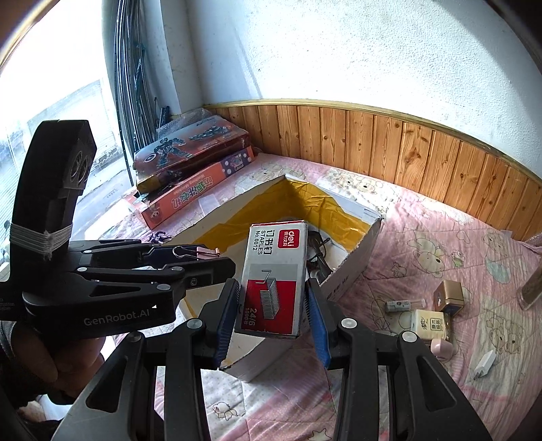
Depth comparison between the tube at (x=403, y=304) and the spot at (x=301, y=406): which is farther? My answer is the tube at (x=403, y=304).
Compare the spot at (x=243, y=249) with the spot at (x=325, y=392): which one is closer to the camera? The spot at (x=325, y=392) is the nearer one.
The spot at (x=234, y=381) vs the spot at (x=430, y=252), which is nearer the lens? Pretty sure it's the spot at (x=234, y=381).
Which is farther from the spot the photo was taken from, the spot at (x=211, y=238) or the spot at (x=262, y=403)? The spot at (x=211, y=238) lies farther out.
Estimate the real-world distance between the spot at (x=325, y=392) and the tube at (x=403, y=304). That's roughly 190 mm.
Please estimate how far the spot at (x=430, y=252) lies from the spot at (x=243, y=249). 417 mm
